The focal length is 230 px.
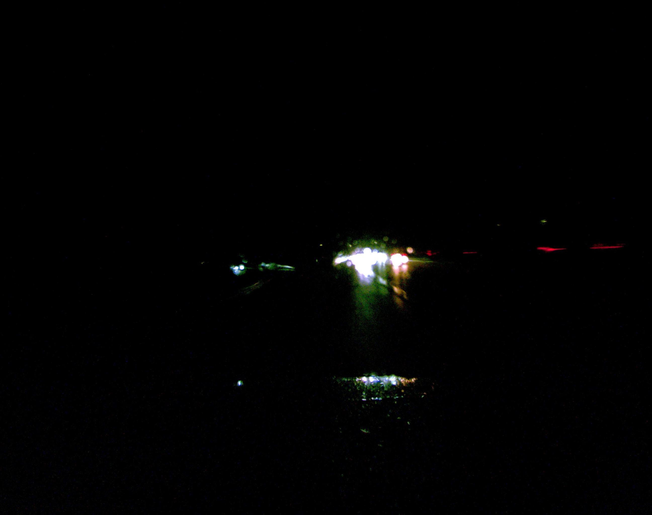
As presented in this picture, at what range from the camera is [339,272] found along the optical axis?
24129 mm

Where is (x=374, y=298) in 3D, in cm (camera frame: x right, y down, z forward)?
(182, 150, 891)

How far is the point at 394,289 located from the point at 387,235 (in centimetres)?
857

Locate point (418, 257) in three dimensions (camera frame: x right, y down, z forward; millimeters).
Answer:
(18819, -615, 47092)

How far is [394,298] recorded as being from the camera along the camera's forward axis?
8732 mm

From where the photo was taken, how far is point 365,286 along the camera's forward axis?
1232 cm

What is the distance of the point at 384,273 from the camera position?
20.1m

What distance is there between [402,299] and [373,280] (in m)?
6.60

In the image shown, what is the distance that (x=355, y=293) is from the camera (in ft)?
34.3

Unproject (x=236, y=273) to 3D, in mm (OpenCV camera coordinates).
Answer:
(-15207, 2277, 38231)

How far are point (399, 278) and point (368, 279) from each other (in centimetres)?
208

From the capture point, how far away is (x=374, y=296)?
927 centimetres

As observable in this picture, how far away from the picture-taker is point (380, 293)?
33.1ft

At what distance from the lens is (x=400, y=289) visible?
10.7 meters

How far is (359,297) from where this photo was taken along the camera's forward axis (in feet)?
30.3

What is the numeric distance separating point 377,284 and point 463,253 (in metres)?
24.2

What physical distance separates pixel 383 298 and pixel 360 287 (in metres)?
3.56
